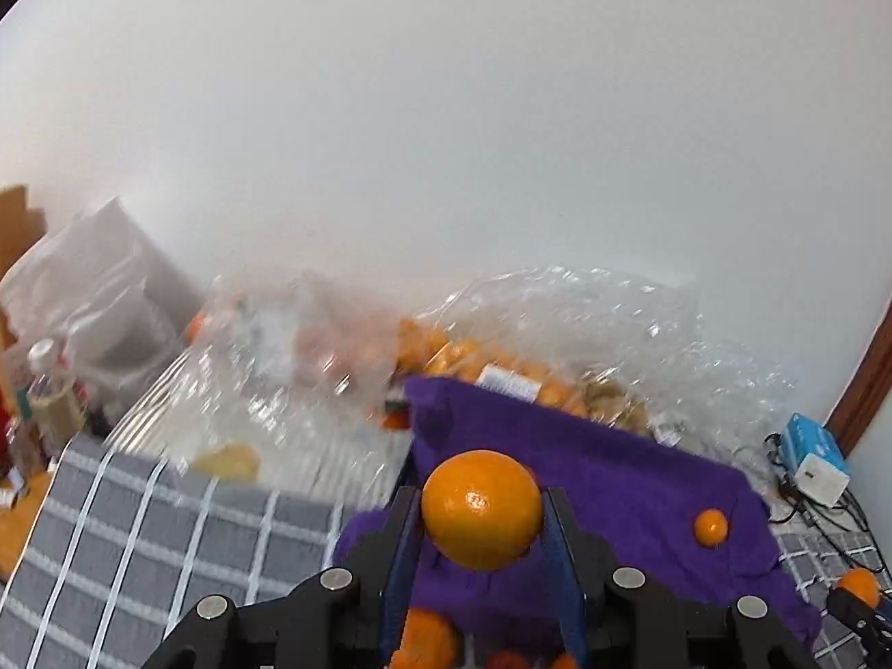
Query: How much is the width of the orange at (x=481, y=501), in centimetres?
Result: Roughly 3.2 centimetres
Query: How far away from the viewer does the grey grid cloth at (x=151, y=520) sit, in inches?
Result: Roughly 7.5 inches
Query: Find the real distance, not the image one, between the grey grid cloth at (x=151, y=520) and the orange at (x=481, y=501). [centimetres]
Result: Roughly 22.6 centimetres
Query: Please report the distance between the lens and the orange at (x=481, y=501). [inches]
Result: Roughly 4.1 inches
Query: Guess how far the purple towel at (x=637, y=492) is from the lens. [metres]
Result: Roughly 0.356 metres
